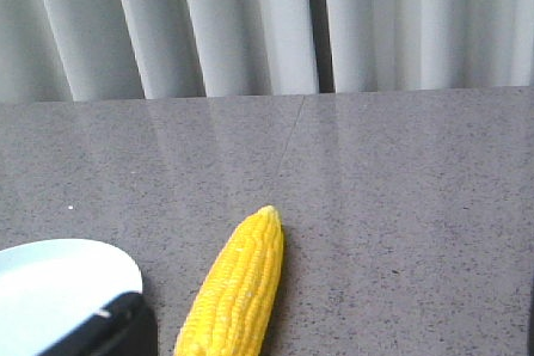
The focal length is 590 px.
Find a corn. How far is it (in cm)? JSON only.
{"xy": [234, 302], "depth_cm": 36.8}
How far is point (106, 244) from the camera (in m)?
0.515
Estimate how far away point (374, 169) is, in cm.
59.4
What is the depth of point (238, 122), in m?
0.719
